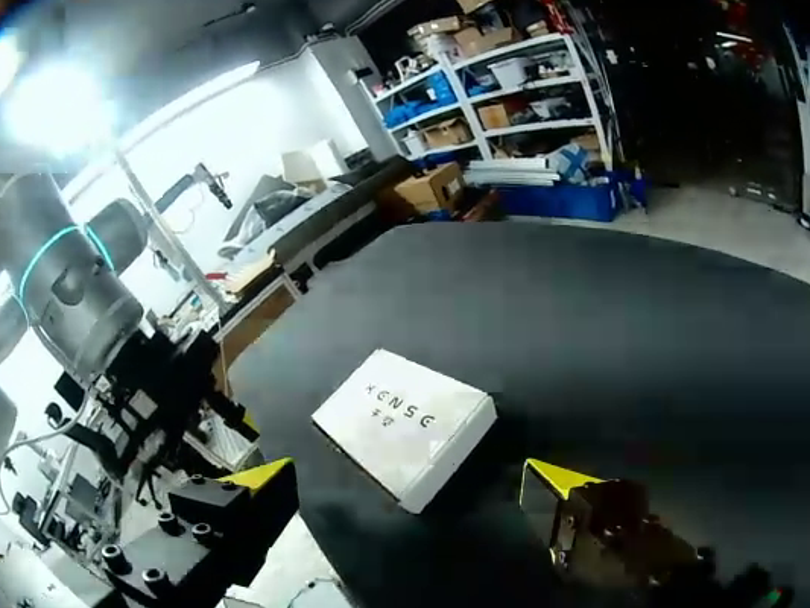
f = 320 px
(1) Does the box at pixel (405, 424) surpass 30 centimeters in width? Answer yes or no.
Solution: no
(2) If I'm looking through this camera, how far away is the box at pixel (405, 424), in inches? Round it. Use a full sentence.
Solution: The camera is separated from the box at pixel (405, 424) by 14 inches.
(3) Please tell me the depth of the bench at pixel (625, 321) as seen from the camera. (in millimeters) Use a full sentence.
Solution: The distance between the lens and the bench at pixel (625, 321) is 359 millimeters.
